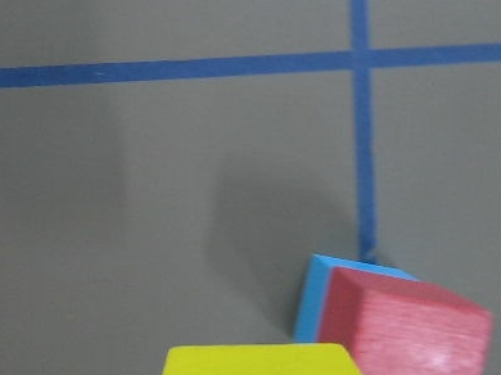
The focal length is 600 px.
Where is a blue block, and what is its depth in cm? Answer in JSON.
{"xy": [316, 285], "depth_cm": 29.6}
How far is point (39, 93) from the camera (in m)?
0.303
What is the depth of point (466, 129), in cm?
32.2
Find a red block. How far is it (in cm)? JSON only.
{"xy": [416, 338], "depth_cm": 23.0}
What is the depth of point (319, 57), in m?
0.314
